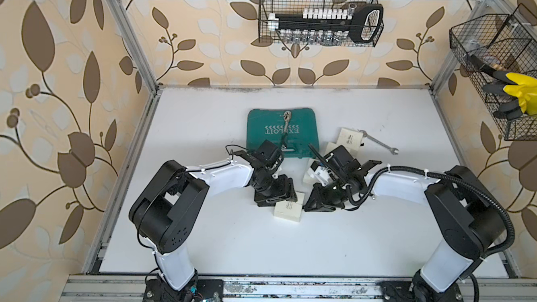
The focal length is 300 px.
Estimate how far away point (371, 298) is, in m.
0.76
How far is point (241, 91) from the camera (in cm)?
121.8
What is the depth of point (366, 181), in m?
0.66
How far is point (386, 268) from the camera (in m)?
0.81
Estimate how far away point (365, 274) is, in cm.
79.0
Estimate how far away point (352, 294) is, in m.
0.76
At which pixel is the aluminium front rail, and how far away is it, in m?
(79, 297), 0.759 m
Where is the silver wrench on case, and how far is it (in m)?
(287, 116), 1.048 m
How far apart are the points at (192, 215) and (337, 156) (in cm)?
40.5
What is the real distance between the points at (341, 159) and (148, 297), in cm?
59.8
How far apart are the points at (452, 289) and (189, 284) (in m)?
0.65
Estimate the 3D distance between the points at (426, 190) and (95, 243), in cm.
91.9
